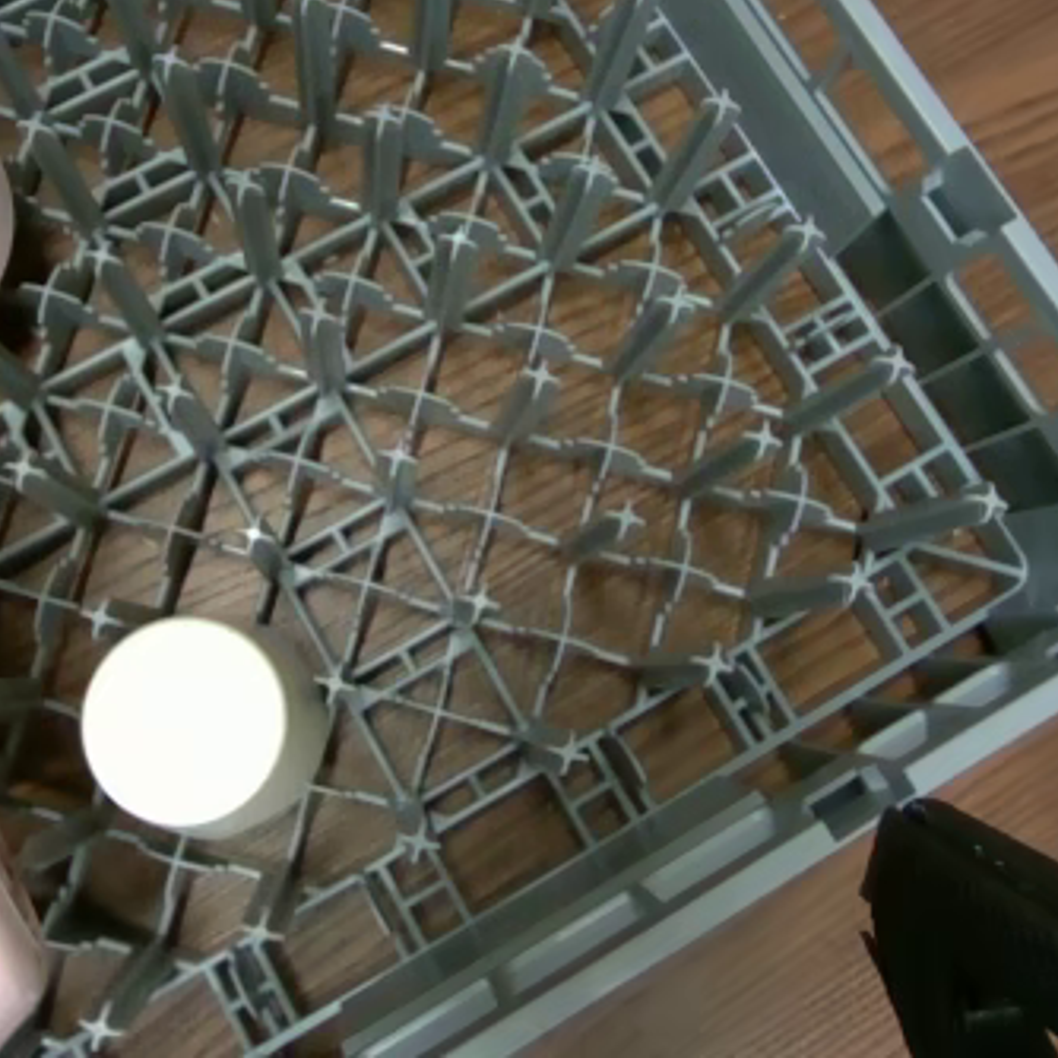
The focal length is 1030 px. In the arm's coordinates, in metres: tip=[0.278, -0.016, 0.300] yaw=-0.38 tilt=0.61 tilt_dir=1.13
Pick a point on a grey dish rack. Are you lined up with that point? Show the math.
Grey dish rack: at (609, 530)
Where the gripper would land if it went straight down: (355, 716)
Error right in the picture ≈ 0.090 m
Error up in the picture ≈ 0.067 m
Picture right, in the arm's axes = (cos(yaw), sin(yaw)) = (cos(-0.38), sin(-0.38)) = (0.929, -0.371)
Picture up, in the arm's axes = (-sin(yaw), cos(yaw)) = (0.371, 0.929)
Move = error right · picture right + error up · picture up = 0.090 · (0.929, -0.371) + 0.067 · (0.371, 0.929) = (0.108, 0.029) m
Target = tip + move = (0.278, -0.016) + (0.108, 0.029) = (0.386, 0.013) m
Length of the move = √(0.108² + 0.029²) = 0.112 m
Lined up (within 0.02 m)? 0.112 ≥ 0.02, so no
